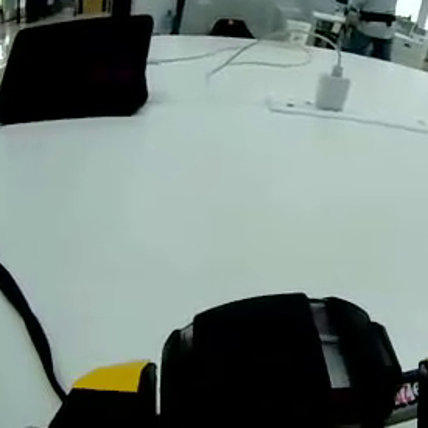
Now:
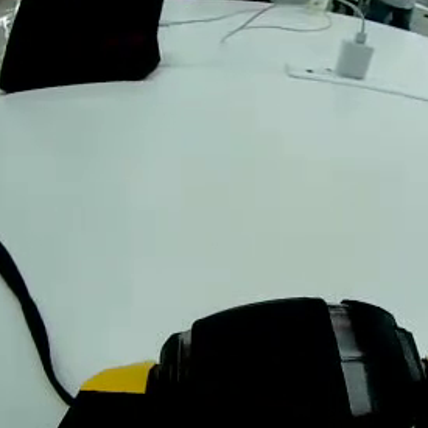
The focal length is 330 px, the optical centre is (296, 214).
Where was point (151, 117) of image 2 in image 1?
[142, 150]
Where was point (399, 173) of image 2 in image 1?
[377, 197]
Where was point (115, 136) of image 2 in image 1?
[109, 168]
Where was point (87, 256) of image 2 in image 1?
[86, 276]
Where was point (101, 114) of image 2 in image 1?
[95, 147]
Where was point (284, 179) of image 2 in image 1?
[267, 206]
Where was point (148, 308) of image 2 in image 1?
[144, 324]
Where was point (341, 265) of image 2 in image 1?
[323, 281]
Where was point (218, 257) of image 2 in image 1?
[208, 277]
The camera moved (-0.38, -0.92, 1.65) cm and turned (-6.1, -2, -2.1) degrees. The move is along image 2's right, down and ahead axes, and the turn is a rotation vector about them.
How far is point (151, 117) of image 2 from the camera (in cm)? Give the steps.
In image 1: (142, 150)
Lens distortion: too large to triangulate
Depth by eye ≈ 28.8 cm
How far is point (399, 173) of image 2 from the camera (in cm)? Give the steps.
In image 1: (377, 197)
Lens distortion: small
With the camera's turn undone = (377, 197) rotated by (6.1, 2, 2.1) degrees = (392, 164)
Shift in y = 164 − 173 = -9 px, too small to triangulate
Depth by eye ≈ 29.3 cm
